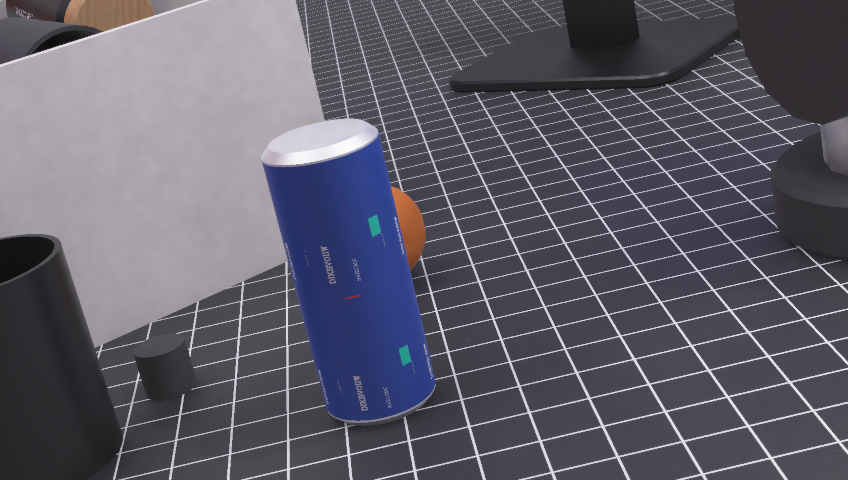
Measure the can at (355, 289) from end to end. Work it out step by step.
Actual size ≈ 13.9 cm
Opposite edges: (314, 123), (388, 421)
Apparent size = √((388 - 314)² + (421 - 123)²) = 307 px
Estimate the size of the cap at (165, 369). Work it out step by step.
Actual size ≈ 3.4 cm
Opposite edges: (156, 337), (174, 397)
Apparent size = √((174 - 156)² + (397 - 337)²) = 63 px
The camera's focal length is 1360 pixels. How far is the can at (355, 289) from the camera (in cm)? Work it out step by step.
Depth = focal length × actual size / apparent size = 1360 × 13.9 / 307 = 61.6 cm
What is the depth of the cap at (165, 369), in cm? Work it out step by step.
Depth = focal length × actual size / apparent size = 1360 × 3.4 / 63 = 73.4 cm
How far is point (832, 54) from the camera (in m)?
0.65
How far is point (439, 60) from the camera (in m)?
1.30
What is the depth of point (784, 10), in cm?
67.5
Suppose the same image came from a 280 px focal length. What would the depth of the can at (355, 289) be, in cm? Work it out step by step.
Depth = focal length × actual size / apparent size = 280 × 13.9 / 307 = 12.7 cm
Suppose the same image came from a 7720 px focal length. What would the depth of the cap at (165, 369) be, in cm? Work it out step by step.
Depth = focal length × actual size / apparent size = 7720 × 3.4 / 63 = 416.6 cm
